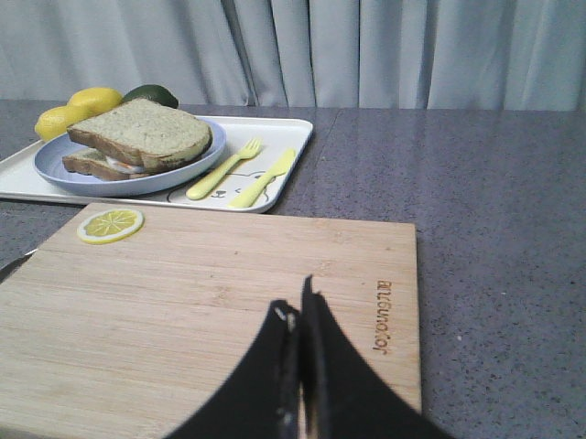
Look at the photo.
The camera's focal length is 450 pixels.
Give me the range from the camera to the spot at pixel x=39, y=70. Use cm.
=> That's 84.3 centimetres.
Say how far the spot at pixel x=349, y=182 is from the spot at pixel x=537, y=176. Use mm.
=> Looks like 210 millimetres.
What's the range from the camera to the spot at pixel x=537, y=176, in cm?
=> It's about 51.0 centimetres away.
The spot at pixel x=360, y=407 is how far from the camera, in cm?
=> Depth: 6.8 centimetres.
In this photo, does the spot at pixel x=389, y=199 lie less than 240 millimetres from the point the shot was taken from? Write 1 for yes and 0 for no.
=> 0
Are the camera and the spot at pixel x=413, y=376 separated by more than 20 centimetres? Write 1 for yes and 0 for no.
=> 1
